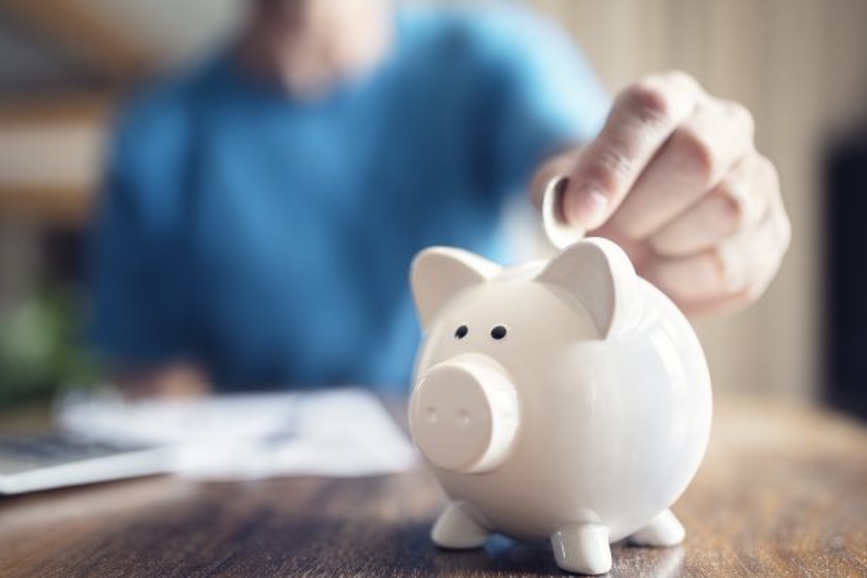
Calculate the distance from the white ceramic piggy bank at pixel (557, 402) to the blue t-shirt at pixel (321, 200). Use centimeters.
roughly 68.6 cm
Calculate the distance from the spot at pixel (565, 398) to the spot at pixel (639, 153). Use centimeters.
roughly 11.4 cm
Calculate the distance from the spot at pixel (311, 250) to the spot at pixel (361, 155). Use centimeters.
roughly 9.5 cm
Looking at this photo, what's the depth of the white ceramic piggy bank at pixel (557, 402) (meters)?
The white ceramic piggy bank at pixel (557, 402) sits about 0.481 m away.
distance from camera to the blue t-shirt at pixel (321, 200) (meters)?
It's roughly 1.144 m from the lens.
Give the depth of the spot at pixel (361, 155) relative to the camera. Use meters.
I'd say 1.148 m.
